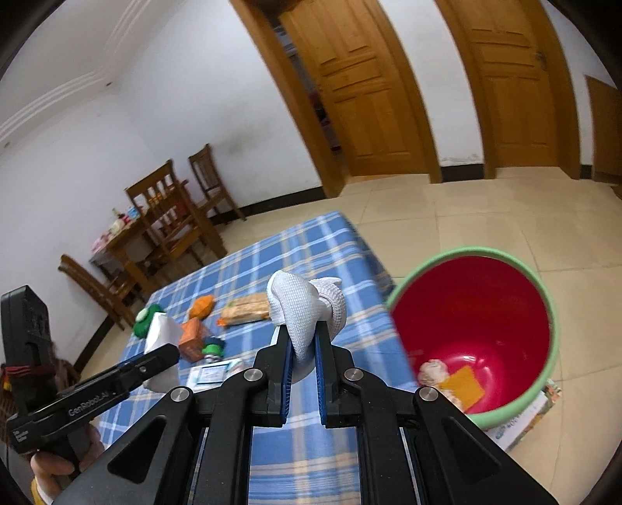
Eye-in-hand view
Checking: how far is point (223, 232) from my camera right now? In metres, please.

2.54

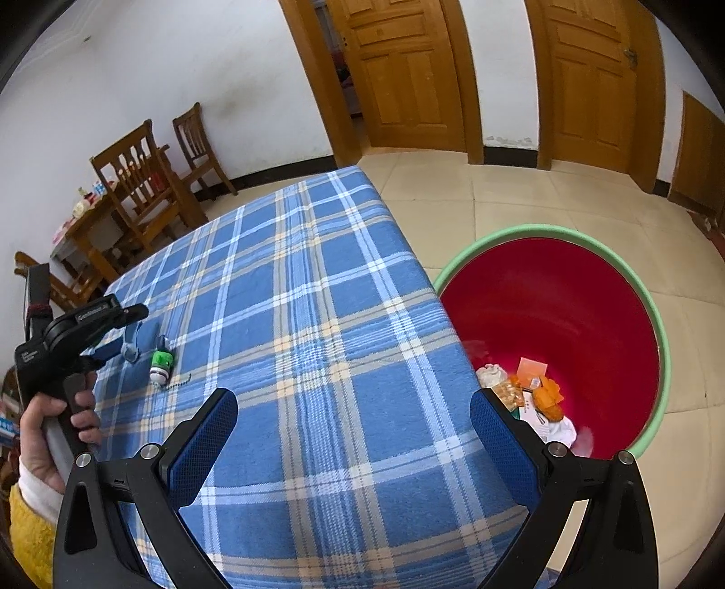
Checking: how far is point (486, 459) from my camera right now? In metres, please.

0.11

